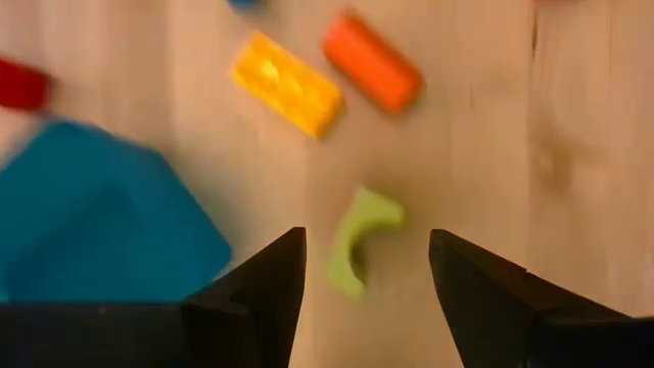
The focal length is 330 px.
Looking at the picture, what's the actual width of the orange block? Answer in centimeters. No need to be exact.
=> 3 cm or so.
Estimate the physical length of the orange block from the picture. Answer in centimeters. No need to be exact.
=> around 6 cm
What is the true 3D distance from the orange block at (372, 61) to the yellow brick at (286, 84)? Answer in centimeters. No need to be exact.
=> Best guess: 5 cm.
